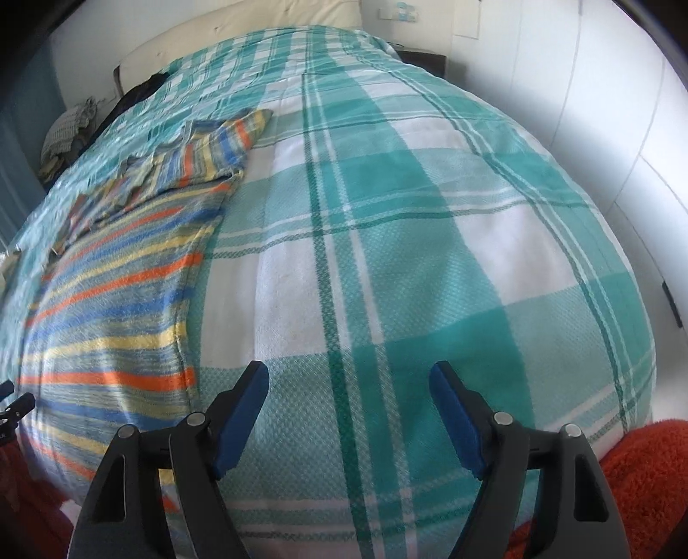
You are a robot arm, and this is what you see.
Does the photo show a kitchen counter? nope
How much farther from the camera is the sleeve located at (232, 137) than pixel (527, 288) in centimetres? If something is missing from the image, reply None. roughly 12.9 cm
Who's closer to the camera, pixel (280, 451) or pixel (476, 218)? pixel (280, 451)
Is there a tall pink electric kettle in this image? nope
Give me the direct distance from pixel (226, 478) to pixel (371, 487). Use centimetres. roughly 7.1 cm
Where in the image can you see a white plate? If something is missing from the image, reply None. None
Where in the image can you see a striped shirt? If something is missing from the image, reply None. (120, 280)
